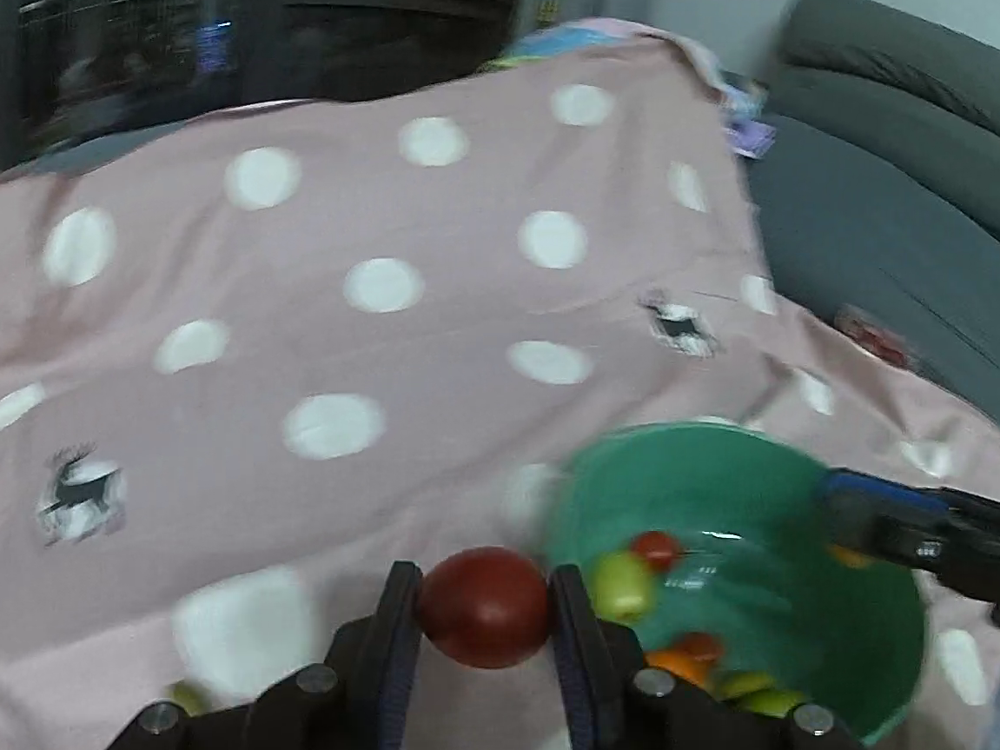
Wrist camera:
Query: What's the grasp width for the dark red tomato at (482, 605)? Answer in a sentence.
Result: The estimated width of the dark red tomato at (482, 605) is 0.027 meters.
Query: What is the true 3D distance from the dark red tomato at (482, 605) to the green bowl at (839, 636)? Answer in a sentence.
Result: The 3D distance between the dark red tomato at (482, 605) and the green bowl at (839, 636) comes to 0.272 meters.
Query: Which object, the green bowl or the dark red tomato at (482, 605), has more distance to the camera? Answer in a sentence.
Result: As for the green bowl and the dark red tomato at (482, 605), the farther away is the green bowl.
